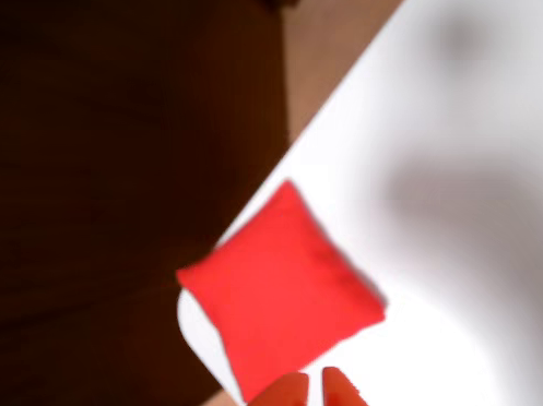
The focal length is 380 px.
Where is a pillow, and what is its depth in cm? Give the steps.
Pixel: (280, 291)
Edges: (240, 231), (316, 357)
Apparent size = √((316 - 240)² + (357 - 231)²) = 147 px
Physical size ≈ 8.3 cm
Distance from the camera = focal length × physical size / apparent size = 380 × 8.3 / 147 = 21.5 cm
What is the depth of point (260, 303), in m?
0.213
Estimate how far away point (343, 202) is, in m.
0.221
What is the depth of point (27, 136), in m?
0.347
